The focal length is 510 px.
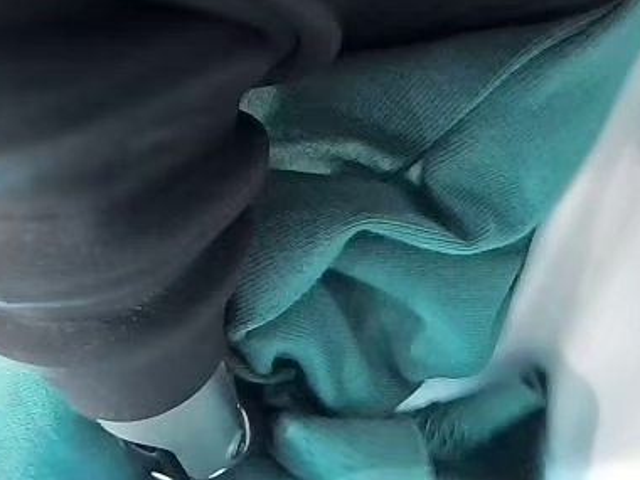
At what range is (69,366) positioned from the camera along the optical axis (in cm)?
7.1

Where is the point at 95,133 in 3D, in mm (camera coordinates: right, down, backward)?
(-22, -10, -52)

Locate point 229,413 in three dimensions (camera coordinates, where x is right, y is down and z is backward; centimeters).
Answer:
(-1.8, 3.4, -9.5)

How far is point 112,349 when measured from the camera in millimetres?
71

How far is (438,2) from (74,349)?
0.237 ft

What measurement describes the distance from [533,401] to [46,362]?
102 millimetres

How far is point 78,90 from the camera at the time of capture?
0.158 ft

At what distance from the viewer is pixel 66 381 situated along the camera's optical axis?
72 mm

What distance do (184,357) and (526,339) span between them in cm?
8.1

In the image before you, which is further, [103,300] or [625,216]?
[625,216]

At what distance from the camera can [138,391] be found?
0.240ft

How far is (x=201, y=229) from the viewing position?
66 mm

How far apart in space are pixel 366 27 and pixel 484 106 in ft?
0.09

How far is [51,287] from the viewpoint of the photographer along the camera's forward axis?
0.06m

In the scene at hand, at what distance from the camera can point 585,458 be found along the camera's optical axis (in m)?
0.10

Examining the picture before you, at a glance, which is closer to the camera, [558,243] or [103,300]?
[103,300]

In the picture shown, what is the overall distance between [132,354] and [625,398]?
0.09 m

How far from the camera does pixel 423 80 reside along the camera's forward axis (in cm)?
8.6

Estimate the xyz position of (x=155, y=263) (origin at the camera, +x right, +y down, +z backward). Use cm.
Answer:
(-2.1, 0.3, -6.6)
